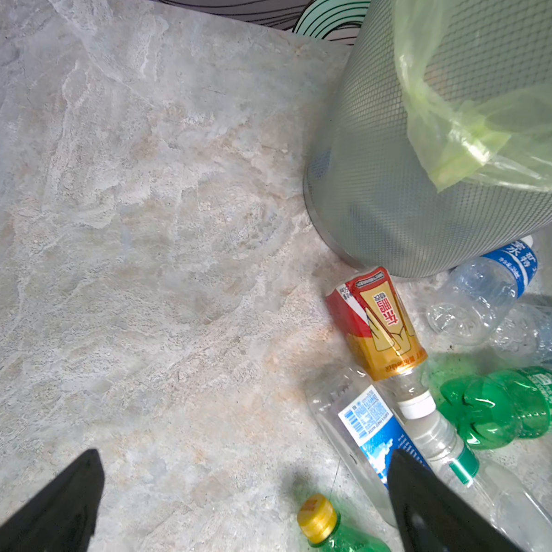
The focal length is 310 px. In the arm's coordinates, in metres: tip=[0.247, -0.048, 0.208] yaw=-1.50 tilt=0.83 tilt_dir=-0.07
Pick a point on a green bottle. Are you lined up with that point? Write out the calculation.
Green bottle: at (501, 407)
Spot straight below the gripper: (208, 427)
Offset right in the picture ≈ 0.256 m
Offset up in the picture ≈ 0.013 m
Picture right, in the arm's axes = (cos(yaw), sin(yaw)) = (cos(-1.50), sin(-1.50)) = (0.071, -0.997)
Picture up, in the arm's axes = (-sin(yaw), cos(yaw)) = (0.997, 0.071)
Move = offset right * picture right + offset up * picture up = 0.256 * (0.071, -0.997) + 0.013 * (0.997, 0.071) = (0.031, -0.254) m
Goal = tip + move = (0.247, -0.048) + (0.031, -0.254) = (0.278, -0.302) m
Distance to move = sqrt(0.031^2 + (-0.254)^2) = 0.256 m
Lined up (within 0.02 m)? 0.256 >= 0.02, so no
